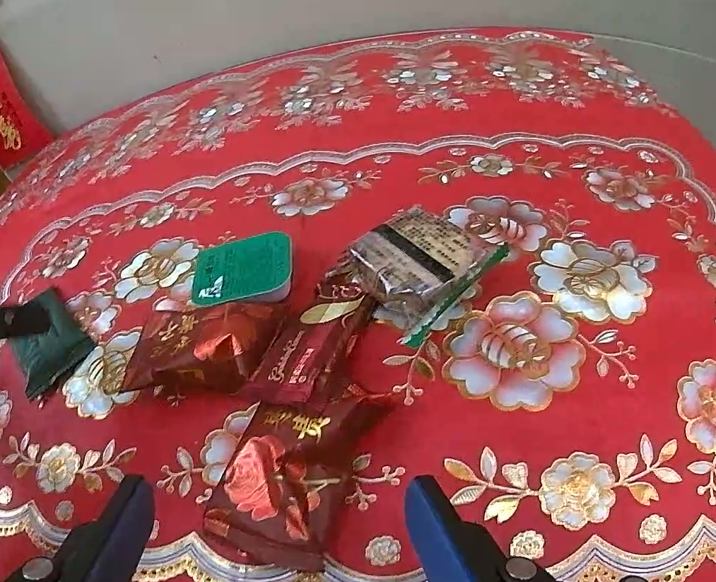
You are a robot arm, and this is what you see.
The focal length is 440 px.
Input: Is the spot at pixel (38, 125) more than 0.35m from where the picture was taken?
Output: Yes
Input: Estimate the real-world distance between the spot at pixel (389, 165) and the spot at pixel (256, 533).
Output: 0.232m
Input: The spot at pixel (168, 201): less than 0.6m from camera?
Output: Yes
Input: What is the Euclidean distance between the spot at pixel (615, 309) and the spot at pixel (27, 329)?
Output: 0.292m
